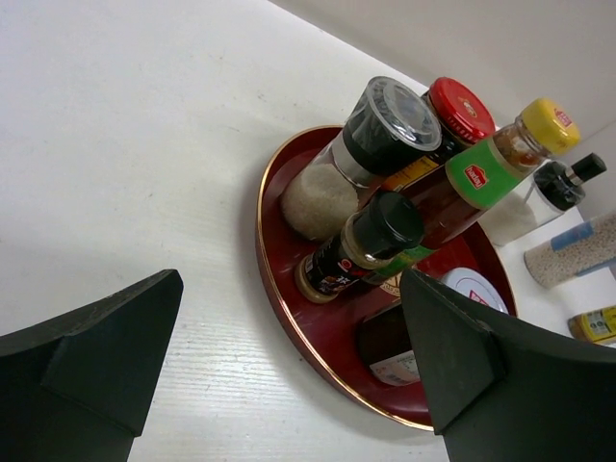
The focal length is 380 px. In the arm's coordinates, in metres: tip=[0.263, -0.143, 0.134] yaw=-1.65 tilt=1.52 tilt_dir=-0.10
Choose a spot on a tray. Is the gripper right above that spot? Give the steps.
Tray: pixel (321, 329)
Going straight down, the gripper lands at: (195, 361)
Offset right in the picture ≈ 0.091 m
Offset up in the picture ≈ 0.038 m
Picture right, in the arm's axes = (cos(yaw), sin(yaw)) = (cos(-1.65), sin(-1.65)) = (-0.079, -0.997)
Picture up, in the arm's axes = (-sin(yaw), cos(yaw)) = (0.997, -0.079)
Move = offset right × picture right + offset up × picture up = 0.091 × (-0.079, -0.997) + 0.038 × (0.997, -0.079) = (0.031, -0.094) m
New position = tip + move = (0.263, -0.143) + (0.031, -0.094) = (0.294, -0.237) m
Distance to move = √(0.031² + (-0.094)²) = 0.099 m
Lined up (within 0.02 m)? 0.099 ≥ 0.02, so no
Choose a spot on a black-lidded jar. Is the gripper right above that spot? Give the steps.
Black-lidded jar: pixel (388, 228)
Going straight down, the gripper lands at: (195, 361)
Offset right in the picture ≈ 0.071 m
Offset up in the picture ≈ 0.058 m
Picture right, in the arm's axes = (cos(yaw), sin(yaw)) = (cos(-1.65), sin(-1.65)) = (-0.079, -0.997)
Picture up, in the arm's axes = (-sin(yaw), cos(yaw)) = (0.997, -0.079)
Move = offset right × picture right + offset up × picture up = 0.071 × (-0.079, -0.997) + 0.058 × (0.997, -0.079) = (0.052, -0.075) m
New position = tip + move = (0.263, -0.143) + (0.052, -0.075) = (0.315, -0.218) m
Distance to move = √(0.052² + (-0.075)²) = 0.091 m
Lined up (within 0.02 m)? 0.091 ≥ 0.02, so no
